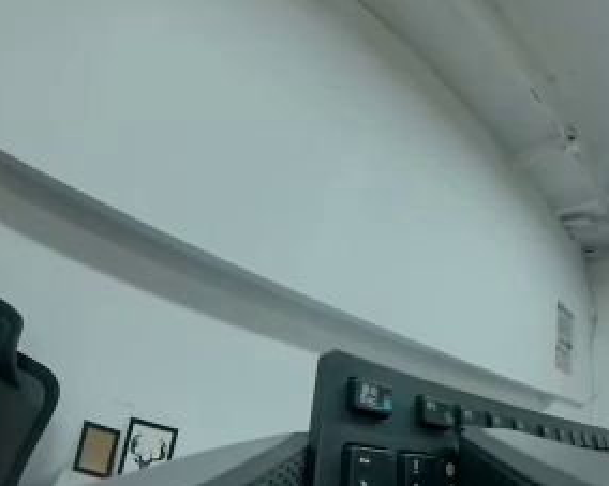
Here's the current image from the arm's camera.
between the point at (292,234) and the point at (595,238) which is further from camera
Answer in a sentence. It would be the point at (595,238).
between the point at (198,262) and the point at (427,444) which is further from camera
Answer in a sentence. It would be the point at (198,262).
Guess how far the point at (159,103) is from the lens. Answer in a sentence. It's 38.9 inches away.
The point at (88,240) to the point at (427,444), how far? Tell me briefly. Around 43.9 inches, point to point.
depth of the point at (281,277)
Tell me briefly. Depth: 40.5 inches.
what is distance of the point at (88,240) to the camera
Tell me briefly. About 37.6 inches.
